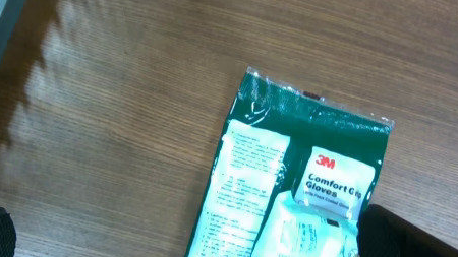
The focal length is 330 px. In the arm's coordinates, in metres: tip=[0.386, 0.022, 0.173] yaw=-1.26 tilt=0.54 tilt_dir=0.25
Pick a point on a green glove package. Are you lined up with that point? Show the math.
Green glove package: at (298, 163)
Spot straight below the gripper: (177, 167)
Gap right in the picture ≈ 0.099 m
Gap up in the picture ≈ 0.006 m
Picture right, in the arm's axes = (cos(yaw), sin(yaw)) = (cos(-1.26), sin(-1.26)) = (0.306, -0.952)
Picture up, in the arm's axes = (-sin(yaw), cos(yaw)) = (0.952, 0.306)
Move = gap right × picture right + gap up × picture up = 0.099 × (0.306, -0.952) + 0.006 × (0.952, 0.306) = (0.036, -0.092) m
New position = tip + move = (0.386, 0.022) + (0.036, -0.092) = (0.422, -0.070) m
Length of the move = √(0.036² + (-0.092)²) = 0.099 m
Lined up (within 0.02 m)? 0.099 ≥ 0.02, so no
